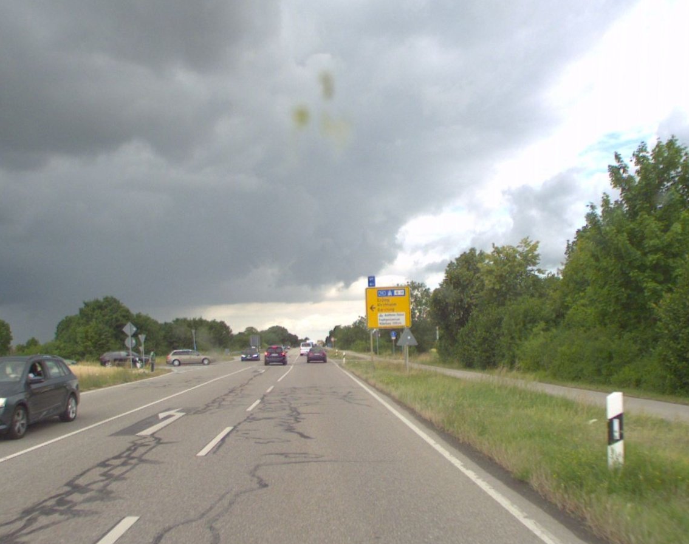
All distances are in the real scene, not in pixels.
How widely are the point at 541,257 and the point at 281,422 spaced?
2729 centimetres

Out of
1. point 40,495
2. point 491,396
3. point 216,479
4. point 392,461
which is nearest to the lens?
point 40,495

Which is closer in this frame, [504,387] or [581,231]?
[504,387]

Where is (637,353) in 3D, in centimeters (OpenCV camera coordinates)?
(928, 264, 1929)

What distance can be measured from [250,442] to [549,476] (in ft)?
15.6

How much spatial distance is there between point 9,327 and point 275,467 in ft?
272

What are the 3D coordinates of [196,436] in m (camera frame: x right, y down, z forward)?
(-2.56, 2.79, 9.67)

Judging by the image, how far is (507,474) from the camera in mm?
6707

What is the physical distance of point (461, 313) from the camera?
42.1 m

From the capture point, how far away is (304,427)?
10.6 m

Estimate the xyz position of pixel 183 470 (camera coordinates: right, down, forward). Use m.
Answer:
(-2.00, 2.43, 6.92)

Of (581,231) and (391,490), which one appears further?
(581,231)

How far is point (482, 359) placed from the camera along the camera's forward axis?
33134 millimetres

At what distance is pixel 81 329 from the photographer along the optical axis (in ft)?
253

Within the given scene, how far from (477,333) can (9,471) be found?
95.3 feet

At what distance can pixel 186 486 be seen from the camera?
606 cm

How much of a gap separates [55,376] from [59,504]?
6610mm

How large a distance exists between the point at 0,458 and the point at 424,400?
8.58 meters

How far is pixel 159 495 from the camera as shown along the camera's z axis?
18.9ft

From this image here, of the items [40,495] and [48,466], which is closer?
[40,495]

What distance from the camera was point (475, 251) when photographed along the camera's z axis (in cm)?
4499

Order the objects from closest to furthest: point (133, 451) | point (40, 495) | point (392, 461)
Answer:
point (40, 495)
point (392, 461)
point (133, 451)

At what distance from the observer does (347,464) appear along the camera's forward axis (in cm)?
725
